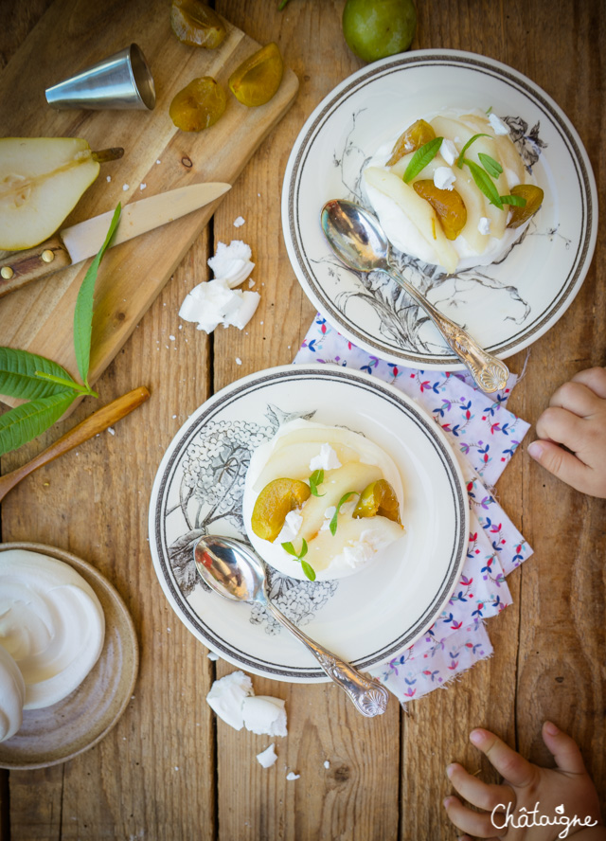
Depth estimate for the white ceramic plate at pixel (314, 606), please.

17.4 inches.

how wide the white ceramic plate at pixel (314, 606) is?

8.2 inches.

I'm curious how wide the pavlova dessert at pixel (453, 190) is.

4.3 inches.

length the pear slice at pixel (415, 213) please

3.0 inches.

